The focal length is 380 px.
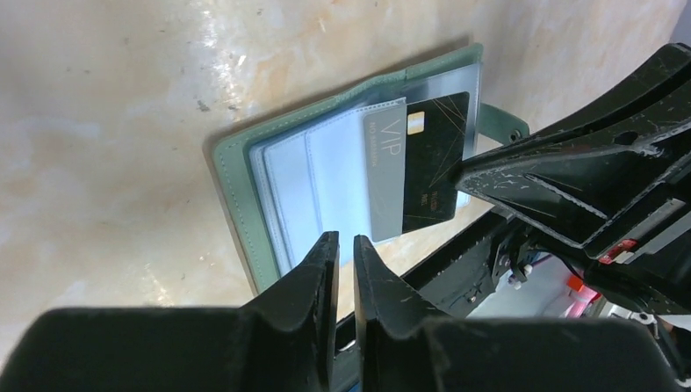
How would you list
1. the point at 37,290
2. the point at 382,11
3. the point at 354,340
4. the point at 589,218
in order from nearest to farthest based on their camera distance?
the point at 37,290, the point at 382,11, the point at 589,218, the point at 354,340

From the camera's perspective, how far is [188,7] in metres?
0.12

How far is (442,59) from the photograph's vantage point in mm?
203

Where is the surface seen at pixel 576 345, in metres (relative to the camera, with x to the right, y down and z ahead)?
(0.019, 0.013, 0.032)

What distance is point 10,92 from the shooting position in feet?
0.33

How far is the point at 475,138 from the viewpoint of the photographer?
0.742 ft

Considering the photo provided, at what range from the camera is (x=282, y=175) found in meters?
0.17

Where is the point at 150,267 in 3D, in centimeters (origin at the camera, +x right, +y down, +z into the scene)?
(-7.9, 2.9, 15.2)

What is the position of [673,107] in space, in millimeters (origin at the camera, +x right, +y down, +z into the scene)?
(147, -40, 169)

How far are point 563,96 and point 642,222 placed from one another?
190mm

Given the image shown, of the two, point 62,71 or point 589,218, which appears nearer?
point 62,71

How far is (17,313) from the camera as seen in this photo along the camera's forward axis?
0.13 metres

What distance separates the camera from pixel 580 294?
2.521ft

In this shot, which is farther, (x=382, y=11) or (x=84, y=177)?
(x=382, y=11)

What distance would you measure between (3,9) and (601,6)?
38.1 centimetres

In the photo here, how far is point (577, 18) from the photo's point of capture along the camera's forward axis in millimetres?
289

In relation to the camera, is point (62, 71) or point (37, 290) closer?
point (62, 71)

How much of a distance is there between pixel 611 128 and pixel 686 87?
0.03m

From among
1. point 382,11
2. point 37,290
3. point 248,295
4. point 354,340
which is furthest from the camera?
point 354,340

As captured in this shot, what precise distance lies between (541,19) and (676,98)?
4.58 inches

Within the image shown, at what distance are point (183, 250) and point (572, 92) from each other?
14.02 inches

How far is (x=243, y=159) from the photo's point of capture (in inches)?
6.12

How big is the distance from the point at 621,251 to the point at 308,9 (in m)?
0.20
